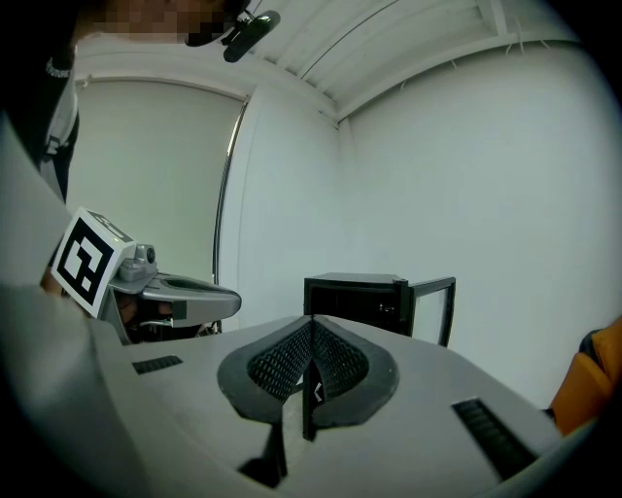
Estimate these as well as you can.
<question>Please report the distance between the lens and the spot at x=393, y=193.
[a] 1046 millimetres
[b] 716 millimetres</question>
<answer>a</answer>
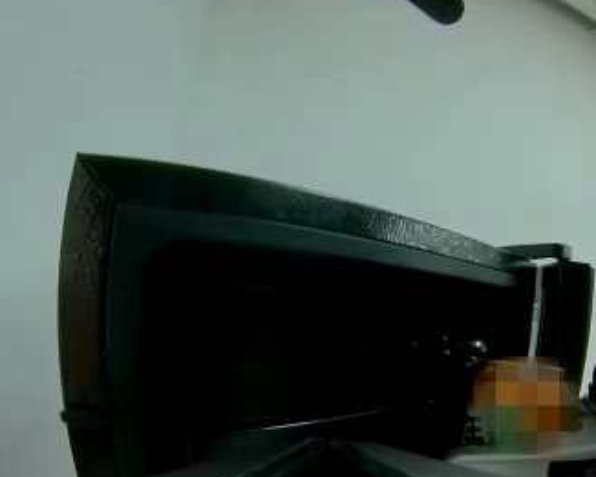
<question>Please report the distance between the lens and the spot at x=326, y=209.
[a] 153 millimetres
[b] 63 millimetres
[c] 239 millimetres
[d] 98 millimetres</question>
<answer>a</answer>
